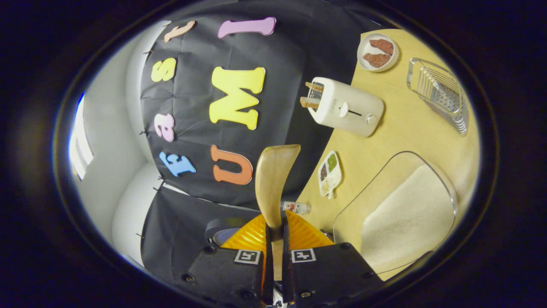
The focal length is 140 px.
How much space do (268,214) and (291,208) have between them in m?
0.55

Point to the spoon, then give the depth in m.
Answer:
[275, 179], 0.096 m

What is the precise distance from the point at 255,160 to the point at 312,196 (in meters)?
0.41

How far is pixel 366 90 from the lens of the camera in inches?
13.76

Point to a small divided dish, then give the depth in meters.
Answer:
(330, 173), 0.525 meters

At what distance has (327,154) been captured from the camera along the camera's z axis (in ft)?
2.04

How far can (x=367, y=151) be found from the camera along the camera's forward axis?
13.49 inches

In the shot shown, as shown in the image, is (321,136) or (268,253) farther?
(321,136)

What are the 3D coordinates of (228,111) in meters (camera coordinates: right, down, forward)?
(-0.250, -0.283, 0.692)

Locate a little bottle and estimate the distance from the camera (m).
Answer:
(297, 207), 0.606 m

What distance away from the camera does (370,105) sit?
262mm

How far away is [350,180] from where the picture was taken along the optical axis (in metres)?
0.40

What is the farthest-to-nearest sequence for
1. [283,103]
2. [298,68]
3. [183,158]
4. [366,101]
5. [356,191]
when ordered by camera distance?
[183,158] > [283,103] > [298,68] > [356,191] > [366,101]

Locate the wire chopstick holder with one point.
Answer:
(440, 94)

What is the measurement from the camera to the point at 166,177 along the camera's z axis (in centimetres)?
104.1

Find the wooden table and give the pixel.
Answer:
[397,128]

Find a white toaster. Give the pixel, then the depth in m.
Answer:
(346, 107), 0.272 m

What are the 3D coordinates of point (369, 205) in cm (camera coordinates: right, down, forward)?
(24.5, 14.1, 26.8)

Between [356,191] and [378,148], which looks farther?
[356,191]

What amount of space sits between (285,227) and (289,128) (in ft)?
2.11

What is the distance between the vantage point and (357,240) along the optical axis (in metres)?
0.24

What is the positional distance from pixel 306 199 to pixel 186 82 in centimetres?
109.7

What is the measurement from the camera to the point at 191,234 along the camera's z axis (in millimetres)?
787
